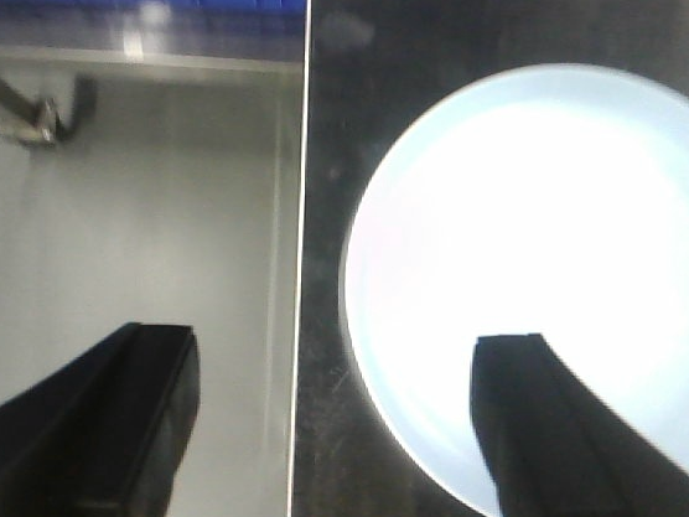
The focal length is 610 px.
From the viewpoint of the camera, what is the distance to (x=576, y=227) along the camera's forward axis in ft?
0.878

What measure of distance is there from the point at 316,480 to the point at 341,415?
26 mm

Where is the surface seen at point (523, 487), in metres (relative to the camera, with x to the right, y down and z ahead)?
(0.025, 0.032, 0.088)

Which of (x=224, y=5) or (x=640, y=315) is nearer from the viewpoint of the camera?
(x=640, y=315)

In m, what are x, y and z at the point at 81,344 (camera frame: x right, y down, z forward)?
(-0.434, 0.141, 1.017)

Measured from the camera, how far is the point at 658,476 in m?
0.080

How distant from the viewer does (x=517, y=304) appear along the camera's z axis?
0.852 ft

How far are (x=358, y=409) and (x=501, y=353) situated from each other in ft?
0.481

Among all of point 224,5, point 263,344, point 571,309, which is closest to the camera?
point 571,309

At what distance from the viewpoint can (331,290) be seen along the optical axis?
0.823ft

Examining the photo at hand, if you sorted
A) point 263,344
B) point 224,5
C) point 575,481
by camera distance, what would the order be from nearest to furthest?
1. point 575,481
2. point 224,5
3. point 263,344

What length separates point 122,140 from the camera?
1.080 meters

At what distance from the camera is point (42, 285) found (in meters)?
1.041

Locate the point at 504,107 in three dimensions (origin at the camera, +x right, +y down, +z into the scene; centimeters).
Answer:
(7.0, -6.7, 27.0)

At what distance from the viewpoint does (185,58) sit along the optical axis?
2.227ft

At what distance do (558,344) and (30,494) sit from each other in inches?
8.77

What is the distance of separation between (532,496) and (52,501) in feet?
0.201

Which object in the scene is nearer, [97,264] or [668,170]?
[668,170]

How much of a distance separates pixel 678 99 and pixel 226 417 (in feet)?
2.874

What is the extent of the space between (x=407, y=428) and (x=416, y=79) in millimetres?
144

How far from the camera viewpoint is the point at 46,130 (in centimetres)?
104.0

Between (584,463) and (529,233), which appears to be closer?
(584,463)

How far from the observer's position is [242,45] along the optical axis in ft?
2.265
